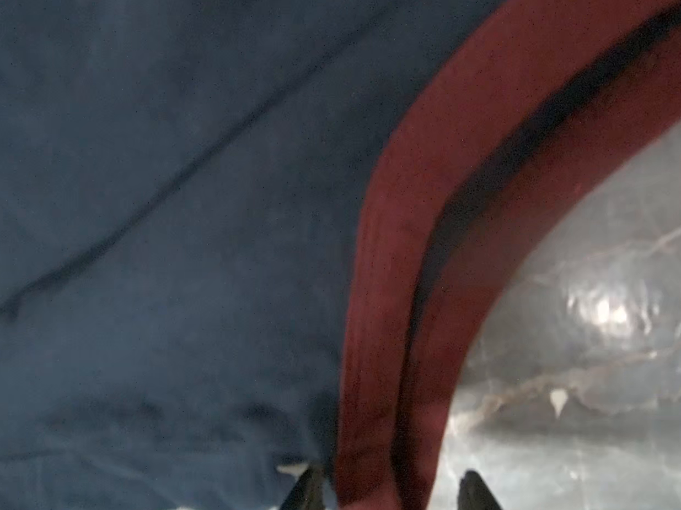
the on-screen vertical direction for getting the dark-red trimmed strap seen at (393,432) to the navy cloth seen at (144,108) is up
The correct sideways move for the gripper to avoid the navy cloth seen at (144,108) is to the right.
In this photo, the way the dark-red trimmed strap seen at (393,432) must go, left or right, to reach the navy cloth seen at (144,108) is left.
